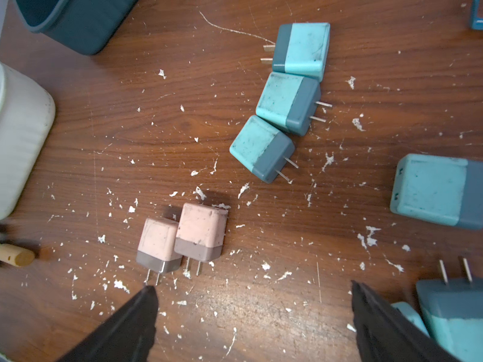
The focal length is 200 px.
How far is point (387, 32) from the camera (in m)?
0.181
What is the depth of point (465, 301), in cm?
12.4
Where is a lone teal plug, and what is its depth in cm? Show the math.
Position in the image: (444, 191)
Opposite edges: (448, 225), (459, 158)
Size in the image = sqrt((459 - 448)**2 + (225 - 158)**2) = 68 px
Actual size ~ 4.2 cm
Distance from the camera = focal length * actual size / size in the image = 200 * 4.2 / 68 = 12.4 cm
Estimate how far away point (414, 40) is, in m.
0.173
